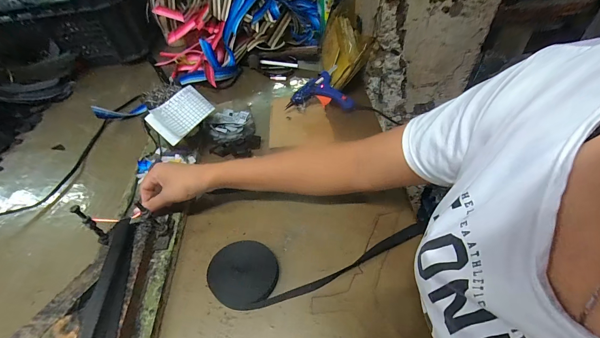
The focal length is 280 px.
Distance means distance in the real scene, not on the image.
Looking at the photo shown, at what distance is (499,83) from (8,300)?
0.625 m

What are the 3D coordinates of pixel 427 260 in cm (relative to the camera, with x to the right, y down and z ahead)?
(11.9, 8.6, 26.4)

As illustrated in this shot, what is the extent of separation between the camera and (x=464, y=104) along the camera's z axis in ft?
0.859

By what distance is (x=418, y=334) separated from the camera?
0.320 metres

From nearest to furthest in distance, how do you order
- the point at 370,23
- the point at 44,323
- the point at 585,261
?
1. the point at 585,261
2. the point at 44,323
3. the point at 370,23

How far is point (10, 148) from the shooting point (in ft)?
2.028

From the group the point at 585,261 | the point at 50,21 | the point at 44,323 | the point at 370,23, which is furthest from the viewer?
the point at 50,21

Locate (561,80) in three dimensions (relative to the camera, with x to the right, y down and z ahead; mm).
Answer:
(185, -62, 196)

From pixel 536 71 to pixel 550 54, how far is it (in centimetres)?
1.6

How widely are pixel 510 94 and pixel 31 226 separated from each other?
0.663 m

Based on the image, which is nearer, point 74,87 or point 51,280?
point 51,280

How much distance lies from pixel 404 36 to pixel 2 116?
0.902m

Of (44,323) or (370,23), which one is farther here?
(370,23)

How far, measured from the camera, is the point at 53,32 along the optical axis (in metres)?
0.782

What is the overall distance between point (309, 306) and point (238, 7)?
0.785 metres

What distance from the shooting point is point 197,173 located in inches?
15.79

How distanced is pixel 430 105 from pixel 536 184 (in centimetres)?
49.7

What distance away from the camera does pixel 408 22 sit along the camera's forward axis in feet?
1.673

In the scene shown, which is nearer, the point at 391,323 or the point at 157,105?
the point at 391,323

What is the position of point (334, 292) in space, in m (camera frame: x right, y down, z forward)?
(0.044, 0.158, 0.362)

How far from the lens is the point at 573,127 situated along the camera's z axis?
18.2cm

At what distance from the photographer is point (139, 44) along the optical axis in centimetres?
84.4

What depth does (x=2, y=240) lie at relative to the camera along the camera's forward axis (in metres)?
0.446
